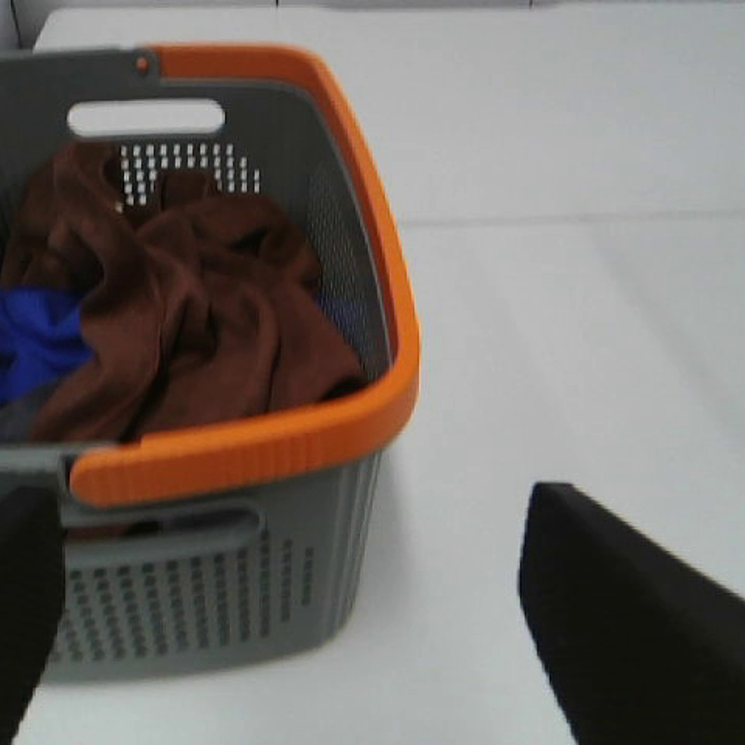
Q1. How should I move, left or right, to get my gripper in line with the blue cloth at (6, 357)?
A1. Left.

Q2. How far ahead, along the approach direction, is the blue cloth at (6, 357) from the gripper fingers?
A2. About 337 mm.

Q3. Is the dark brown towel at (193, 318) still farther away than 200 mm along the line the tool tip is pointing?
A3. Yep.

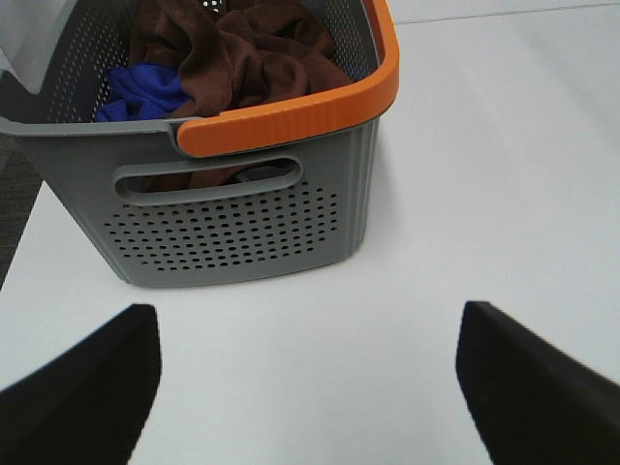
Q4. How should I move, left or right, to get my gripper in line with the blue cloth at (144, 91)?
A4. Left.

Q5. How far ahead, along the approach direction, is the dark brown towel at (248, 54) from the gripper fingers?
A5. About 353 mm.

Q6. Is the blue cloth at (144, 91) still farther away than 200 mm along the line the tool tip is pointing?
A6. Yep.

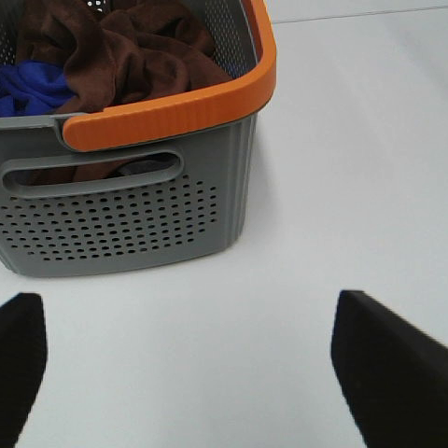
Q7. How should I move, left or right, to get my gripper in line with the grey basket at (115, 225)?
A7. Left.

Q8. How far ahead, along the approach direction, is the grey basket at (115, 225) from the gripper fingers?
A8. About 231 mm.

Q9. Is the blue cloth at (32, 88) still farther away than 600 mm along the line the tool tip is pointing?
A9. Nope.

